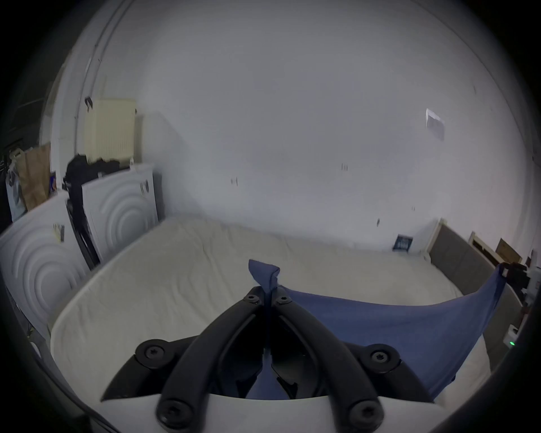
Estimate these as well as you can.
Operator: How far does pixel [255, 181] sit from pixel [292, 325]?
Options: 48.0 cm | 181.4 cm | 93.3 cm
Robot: 93.3 cm
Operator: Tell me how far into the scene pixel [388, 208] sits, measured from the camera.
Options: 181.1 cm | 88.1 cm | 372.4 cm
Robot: 88.1 cm
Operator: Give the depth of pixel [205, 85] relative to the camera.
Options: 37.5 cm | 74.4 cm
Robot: 74.4 cm
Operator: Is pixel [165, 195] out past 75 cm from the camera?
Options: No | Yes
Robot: Yes
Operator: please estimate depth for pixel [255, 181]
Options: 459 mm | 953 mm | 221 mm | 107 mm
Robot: 953 mm
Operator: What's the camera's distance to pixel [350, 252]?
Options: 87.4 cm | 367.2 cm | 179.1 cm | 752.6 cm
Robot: 87.4 cm
